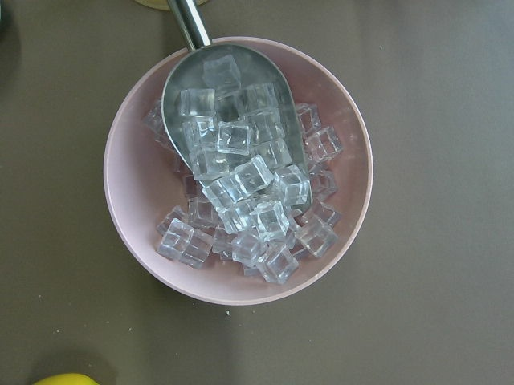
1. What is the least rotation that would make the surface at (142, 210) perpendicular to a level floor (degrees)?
roughly 16 deg
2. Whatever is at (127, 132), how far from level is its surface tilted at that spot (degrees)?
roughly 76 deg
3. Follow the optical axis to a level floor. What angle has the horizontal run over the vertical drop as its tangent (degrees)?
roughly 3 deg
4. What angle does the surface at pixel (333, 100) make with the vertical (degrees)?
roughly 12 deg
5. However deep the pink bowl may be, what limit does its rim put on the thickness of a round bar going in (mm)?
roughly 190 mm
